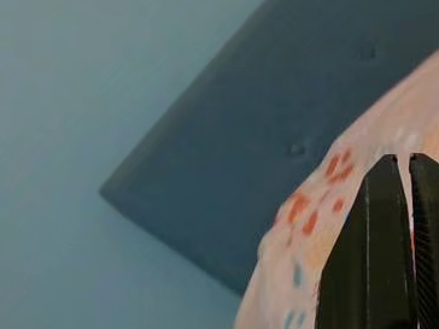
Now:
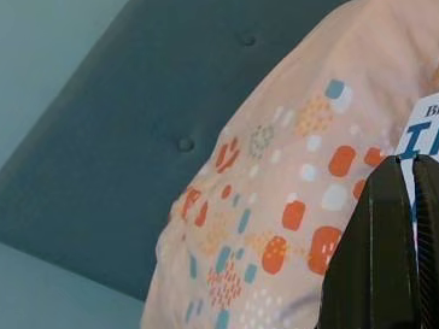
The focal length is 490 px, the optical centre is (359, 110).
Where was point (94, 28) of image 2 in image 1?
[226, 26]
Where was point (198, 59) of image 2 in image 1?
[318, 67]
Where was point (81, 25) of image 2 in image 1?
[215, 23]
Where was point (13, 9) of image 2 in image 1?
[160, 1]
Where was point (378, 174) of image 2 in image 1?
on the gripper
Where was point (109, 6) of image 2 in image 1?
[241, 7]
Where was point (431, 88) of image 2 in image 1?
out of view
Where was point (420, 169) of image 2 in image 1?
on the gripper
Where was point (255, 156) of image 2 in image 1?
hidden
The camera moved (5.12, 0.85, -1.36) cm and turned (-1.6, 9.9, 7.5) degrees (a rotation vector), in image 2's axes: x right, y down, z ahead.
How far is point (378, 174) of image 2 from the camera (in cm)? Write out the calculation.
Same point in image 1: it moves with the camera, so can't triangulate
Estimated depth ≈ 9.6 cm
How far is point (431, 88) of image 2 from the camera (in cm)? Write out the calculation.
Same point in image 1: out of view, so can't triangulate
Estimated depth ≈ 56.0 cm
